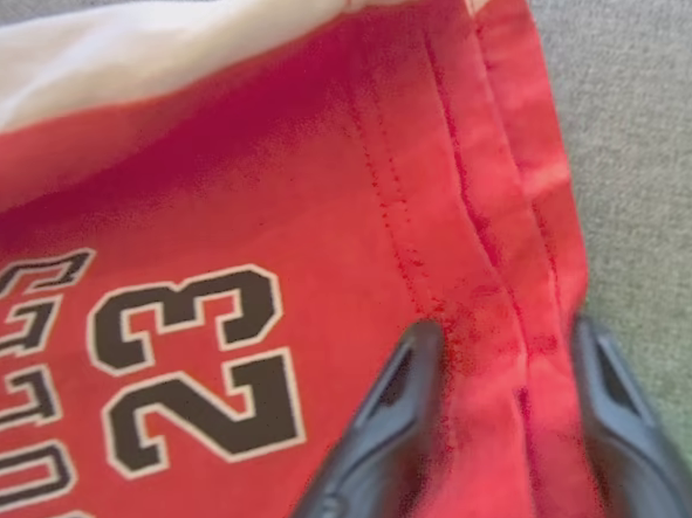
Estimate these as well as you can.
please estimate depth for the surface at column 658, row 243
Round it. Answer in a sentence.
It's roughly 10cm from the lens.
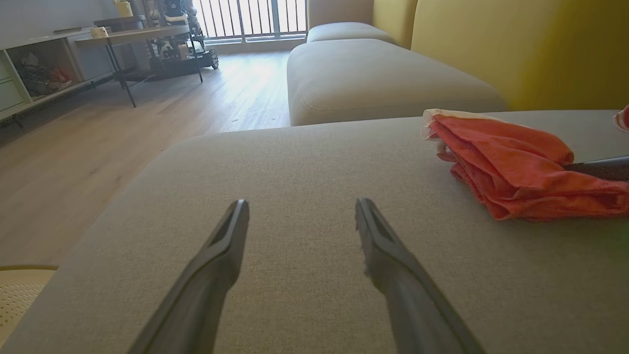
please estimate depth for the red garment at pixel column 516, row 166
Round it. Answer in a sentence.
It's roughly 24cm from the lens.
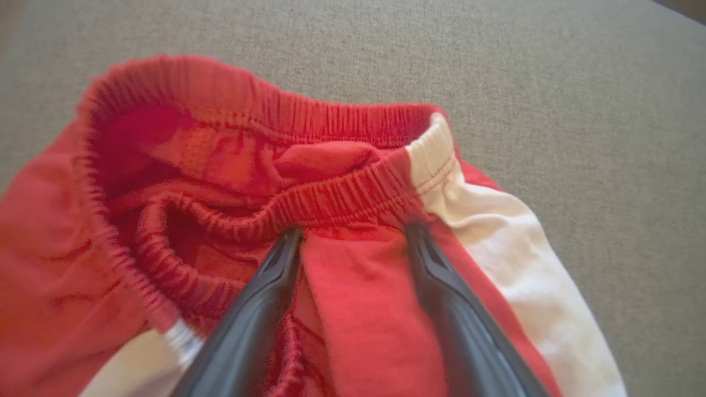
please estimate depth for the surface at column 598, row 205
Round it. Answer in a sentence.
It's roughly 12cm from the lens.
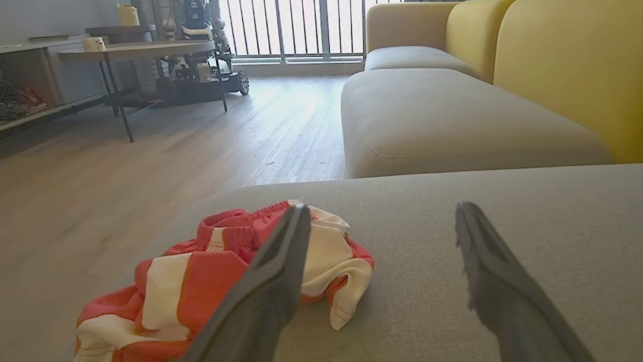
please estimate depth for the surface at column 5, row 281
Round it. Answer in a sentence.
It's roughly 108cm from the lens.
